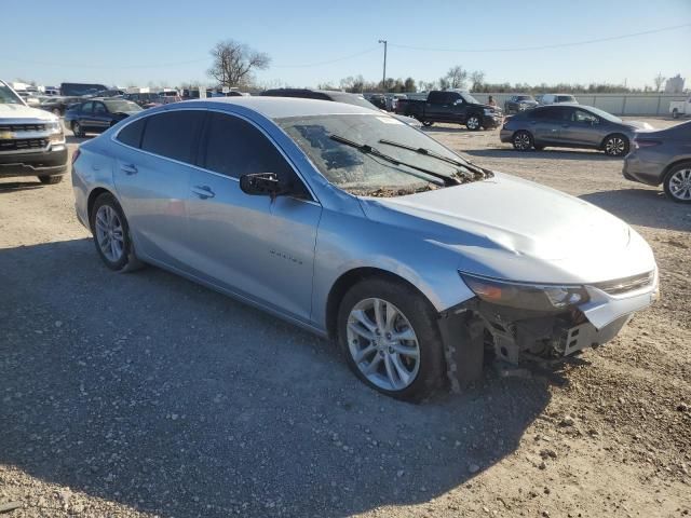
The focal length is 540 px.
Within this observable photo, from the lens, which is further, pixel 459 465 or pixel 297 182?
pixel 297 182

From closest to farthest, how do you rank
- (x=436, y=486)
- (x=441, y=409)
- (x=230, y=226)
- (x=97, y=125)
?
1. (x=436, y=486)
2. (x=441, y=409)
3. (x=230, y=226)
4. (x=97, y=125)

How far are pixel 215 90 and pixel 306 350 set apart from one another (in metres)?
44.2

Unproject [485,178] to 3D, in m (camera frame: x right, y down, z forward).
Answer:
(1.10, -0.63, 4.27)

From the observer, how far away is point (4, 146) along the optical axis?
28.7 feet

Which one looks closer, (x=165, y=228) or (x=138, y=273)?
(x=165, y=228)

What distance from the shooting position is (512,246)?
9.46 ft

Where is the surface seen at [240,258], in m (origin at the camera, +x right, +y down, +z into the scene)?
(-0.76, 0.00, 3.91)

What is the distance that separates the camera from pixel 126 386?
340 cm

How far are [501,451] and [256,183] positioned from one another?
2.14 metres

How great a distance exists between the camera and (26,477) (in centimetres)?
264

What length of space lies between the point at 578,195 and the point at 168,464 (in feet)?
29.5

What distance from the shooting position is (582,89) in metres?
75.9

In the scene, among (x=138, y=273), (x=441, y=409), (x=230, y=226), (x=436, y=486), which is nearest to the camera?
(x=436, y=486)

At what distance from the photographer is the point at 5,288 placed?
195 inches

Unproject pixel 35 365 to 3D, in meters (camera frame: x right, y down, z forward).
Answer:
(-2.07, 0.71, 3.64)

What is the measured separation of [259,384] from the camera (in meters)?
3.48

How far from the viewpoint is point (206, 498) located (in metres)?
2.52

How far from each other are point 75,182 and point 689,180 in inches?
361

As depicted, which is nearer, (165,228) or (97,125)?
(165,228)

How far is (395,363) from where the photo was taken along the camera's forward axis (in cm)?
324

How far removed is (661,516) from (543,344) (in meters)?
0.90

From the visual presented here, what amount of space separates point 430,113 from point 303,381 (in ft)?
87.8
